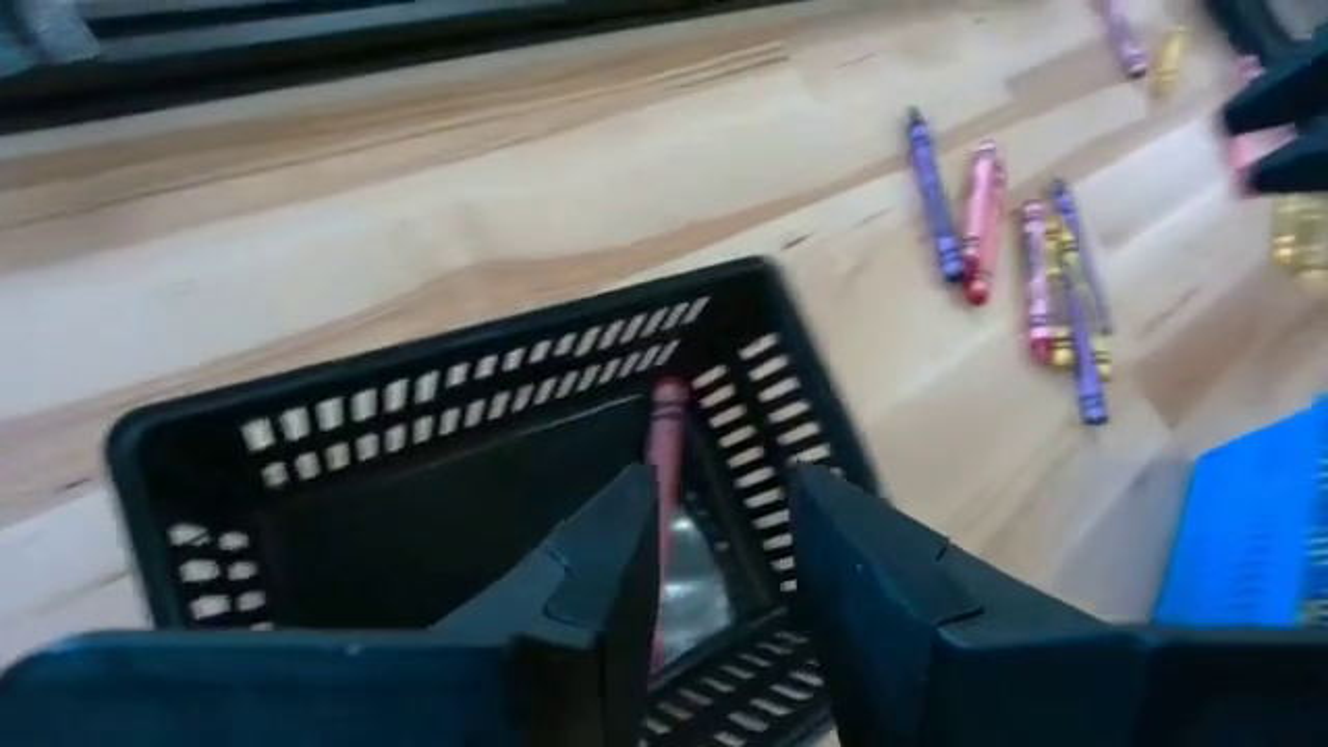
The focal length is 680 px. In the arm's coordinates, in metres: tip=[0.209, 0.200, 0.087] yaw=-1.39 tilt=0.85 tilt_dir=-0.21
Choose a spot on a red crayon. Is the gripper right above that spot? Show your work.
Red crayon: pixel (665, 445)
Going straight down, the gripper lands at: (568, 573)
Offset right in the picture: about 0.025 m
Offset up in the picture: about 0.038 m
Picture right, in the arm's axes = (cos(yaw), sin(yaw)) = (cos(-1.39), sin(-1.39)) = (0.180, -0.984)
Picture up, in the arm's axes = (-sin(yaw), cos(yaw)) = (0.984, 0.180)
Move = offset right * picture right + offset up * picture up = 0.025 * (0.180, -0.984) + 0.038 * (0.984, 0.180) = (0.042, -0.018) m
Target = tip + move = (0.209, 0.200) + (0.042, -0.018) = (0.251, 0.182) m
Distance to move = sqrt(0.042^2 + (-0.018)^2) = 0.046 m
Lined up (within 0.02 m)? 0.046 >= 0.02, so no
